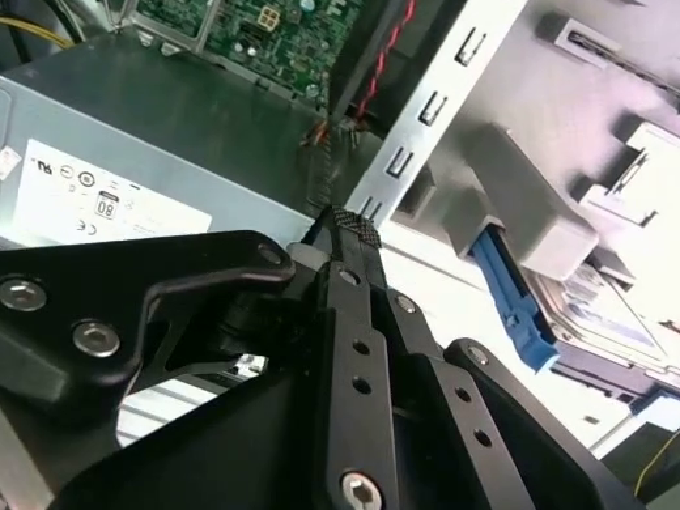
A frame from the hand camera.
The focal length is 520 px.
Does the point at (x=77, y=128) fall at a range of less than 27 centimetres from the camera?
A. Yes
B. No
A.
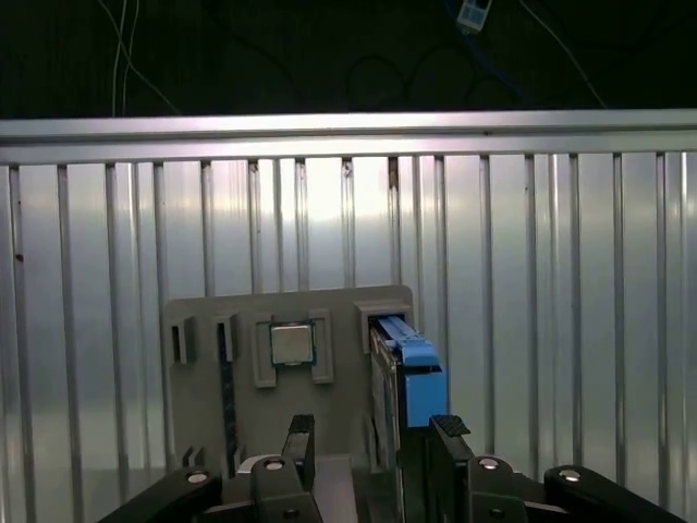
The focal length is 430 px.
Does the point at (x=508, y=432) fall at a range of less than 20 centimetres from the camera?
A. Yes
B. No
B.
